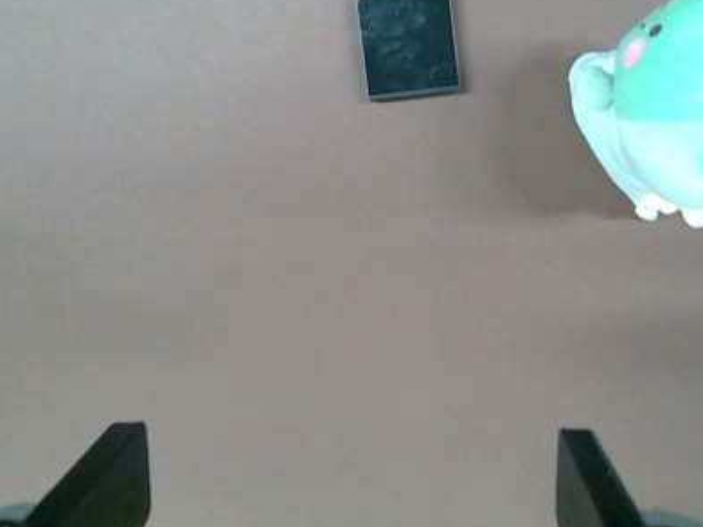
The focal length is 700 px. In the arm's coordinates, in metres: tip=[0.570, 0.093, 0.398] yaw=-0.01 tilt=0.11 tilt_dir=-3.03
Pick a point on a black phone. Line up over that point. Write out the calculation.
Black phone: pixel (407, 18)
Spot straight below the gripper: (440, 201)
Error right in the image ≈ -0.023 m
Error up in the image ≈ 0.143 m
Image right, in the arm's axes = (cos(yaw), sin(yaw)) = (cos(-0.01), sin(-0.01)) = (1.000, -0.010)
Image up, in the arm's axes = (-sin(yaw), cos(yaw)) = (0.010, 1.000)
Move = error right · image right + error up · image up = -0.023 · (1.000, -0.010) + 0.143 · (0.010, 1.000) = (-0.022, 0.143) m
Target = tip + move = (0.570, 0.093) + (-0.022, 0.143) = (0.548, 0.236) m
Distance to move = √((-0.022)² + 0.143²) = 0.145 m
Lined up before moving (within 0.02 m)? 0.145 ≥ 0.02, so no
